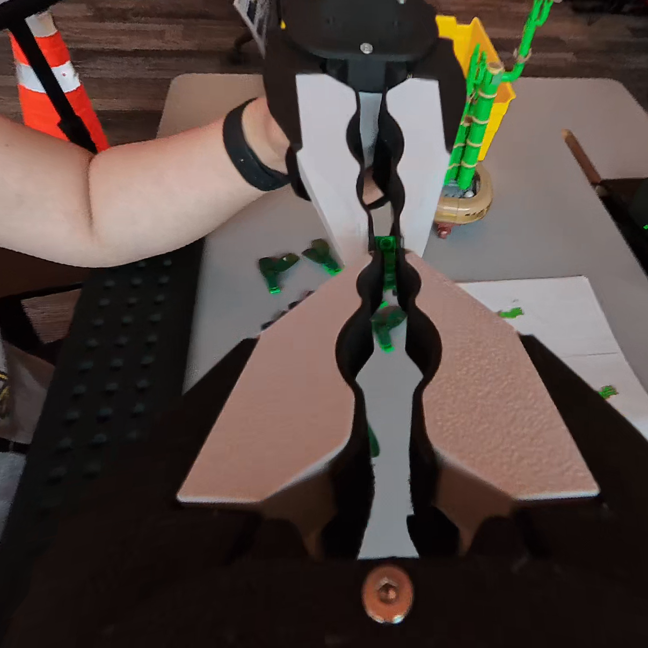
Estimate the camera's range to the grey table seen at [538, 223]. 494 mm.
Let me know whether the bamboo model seen at [471, 134] is farther from the camera than 200 mm. Yes.
How much distance separates the camera from the open instruction booklet seen at [550, 312]? 425 mm.
Depth-wise, how much farther is the black studded mat seen at [103, 363] than pixel [331, 528]? 65 mm.
What's the camera's distance to pixel [444, 503]? 73 mm.
Report the depth value at pixel [83, 304]. 434 mm.
What's the as-the-crow-flies distance from the open instruction booklet seen at [550, 312] to the bamboo model seen at [471, 134]? 202 mm.
